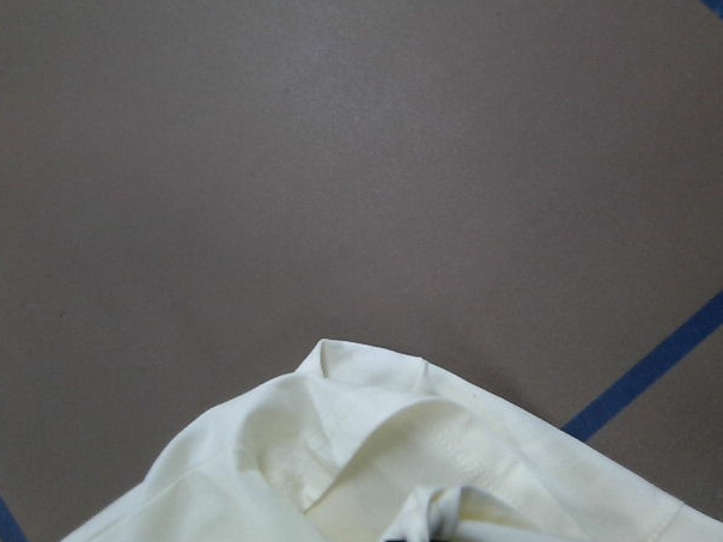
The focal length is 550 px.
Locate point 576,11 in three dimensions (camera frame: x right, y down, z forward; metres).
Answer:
(0.101, -0.122, 0.258)

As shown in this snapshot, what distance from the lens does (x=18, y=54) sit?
0.296 metres

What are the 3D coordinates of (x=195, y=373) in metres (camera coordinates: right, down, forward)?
(-0.075, 0.046, 0.250)

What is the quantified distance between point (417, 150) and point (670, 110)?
11.3 cm

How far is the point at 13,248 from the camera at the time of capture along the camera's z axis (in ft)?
0.902

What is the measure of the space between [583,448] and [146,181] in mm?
228

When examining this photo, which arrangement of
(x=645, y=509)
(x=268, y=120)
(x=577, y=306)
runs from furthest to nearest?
(x=268, y=120) > (x=577, y=306) > (x=645, y=509)

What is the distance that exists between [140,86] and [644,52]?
243 mm

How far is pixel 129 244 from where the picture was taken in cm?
26.7

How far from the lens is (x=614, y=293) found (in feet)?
0.761

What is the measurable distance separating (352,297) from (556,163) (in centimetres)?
10.9

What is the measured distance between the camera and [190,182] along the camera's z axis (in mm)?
269

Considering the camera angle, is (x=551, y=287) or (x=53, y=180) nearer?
(x=551, y=287)

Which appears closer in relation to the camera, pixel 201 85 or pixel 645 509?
pixel 645 509

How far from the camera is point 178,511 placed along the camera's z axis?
0.205m

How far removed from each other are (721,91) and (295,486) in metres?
0.246

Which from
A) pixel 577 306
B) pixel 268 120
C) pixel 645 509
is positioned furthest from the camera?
pixel 268 120

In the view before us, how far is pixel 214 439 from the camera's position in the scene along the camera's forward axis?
0.212 meters

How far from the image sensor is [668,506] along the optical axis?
194 millimetres

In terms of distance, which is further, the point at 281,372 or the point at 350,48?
the point at 350,48

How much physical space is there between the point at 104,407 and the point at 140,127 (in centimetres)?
13.6

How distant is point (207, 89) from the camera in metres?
0.277

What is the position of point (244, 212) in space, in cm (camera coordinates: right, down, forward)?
(-5.5, -2.8, 26.2)
